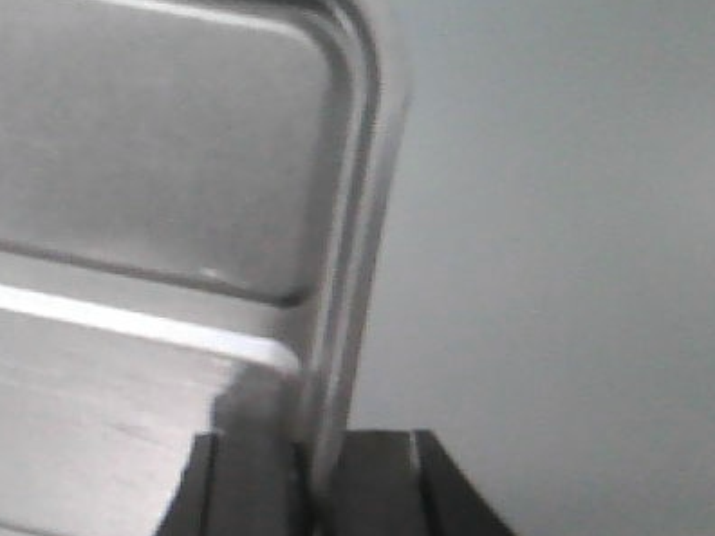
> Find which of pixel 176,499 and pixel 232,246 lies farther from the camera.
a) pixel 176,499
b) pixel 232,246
b) pixel 232,246
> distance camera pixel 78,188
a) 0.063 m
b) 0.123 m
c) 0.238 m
b) 0.123 m
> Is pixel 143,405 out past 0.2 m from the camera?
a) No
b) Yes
a) No
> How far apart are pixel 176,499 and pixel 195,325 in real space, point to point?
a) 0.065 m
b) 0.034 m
b) 0.034 m
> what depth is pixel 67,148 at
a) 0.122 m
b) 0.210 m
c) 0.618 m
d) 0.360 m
a) 0.122 m
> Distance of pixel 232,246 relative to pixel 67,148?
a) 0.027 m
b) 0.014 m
a) 0.027 m
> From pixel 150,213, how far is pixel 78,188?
0.011 m.
